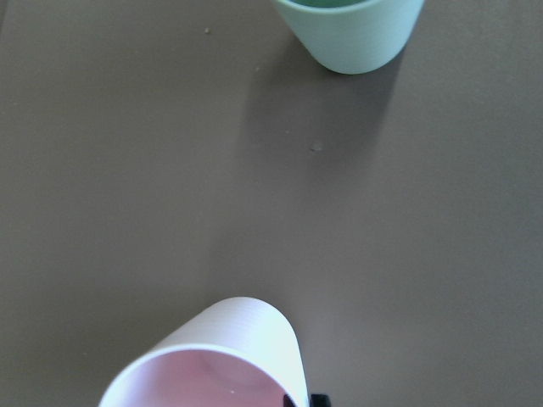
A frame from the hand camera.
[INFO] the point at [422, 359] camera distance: 19.4 centimetres
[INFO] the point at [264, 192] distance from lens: 22.1 centimetres
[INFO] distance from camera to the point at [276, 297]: 21.5 centimetres
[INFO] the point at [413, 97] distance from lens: 20.4 centimetres
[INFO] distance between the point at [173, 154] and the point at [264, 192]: 6.3 centimetres
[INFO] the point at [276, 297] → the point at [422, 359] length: 7.9 centimetres
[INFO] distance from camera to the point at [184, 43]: 24.2 centimetres
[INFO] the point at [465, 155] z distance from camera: 19.5 centimetres
